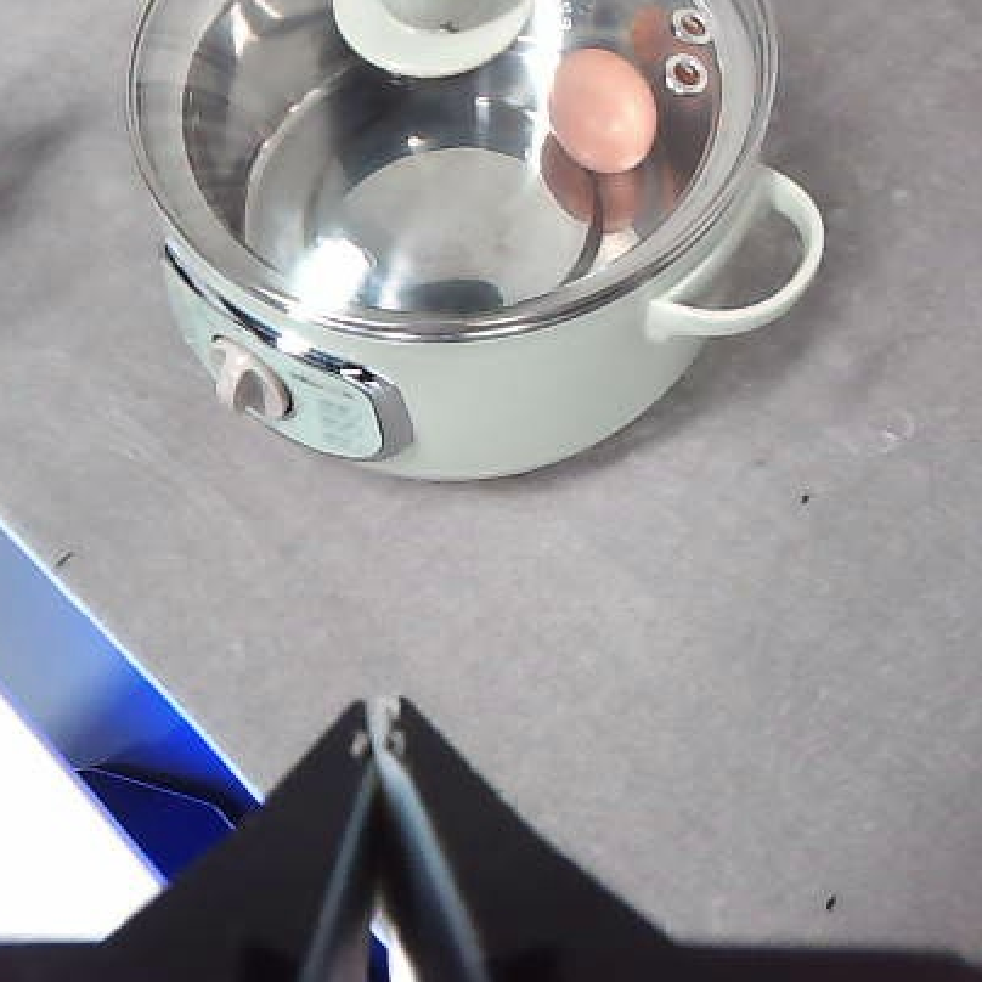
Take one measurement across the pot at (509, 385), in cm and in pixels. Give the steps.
Real size ≈ 23.9 cm
Edge pixels: (156, 209), (820, 209)
Size in the image = 820 - 156 = 664 px
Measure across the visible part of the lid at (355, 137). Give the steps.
Real size ≈ 23.2 cm
Edge pixels: (132, 137), (762, 137)
Size in the image = 762 - 132 = 630 px
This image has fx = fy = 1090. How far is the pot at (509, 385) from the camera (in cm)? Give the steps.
Distance from the camera = focal length · real size / size in the image = 1090 · 23.9 / 664 = 39.2 cm
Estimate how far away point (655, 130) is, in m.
0.444
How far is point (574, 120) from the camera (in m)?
0.473
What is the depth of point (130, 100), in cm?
42.7
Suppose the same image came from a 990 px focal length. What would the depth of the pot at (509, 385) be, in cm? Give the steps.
Distance from the camera = focal length · real size / size in the image = 990 · 23.9 / 664 = 35.6 cm
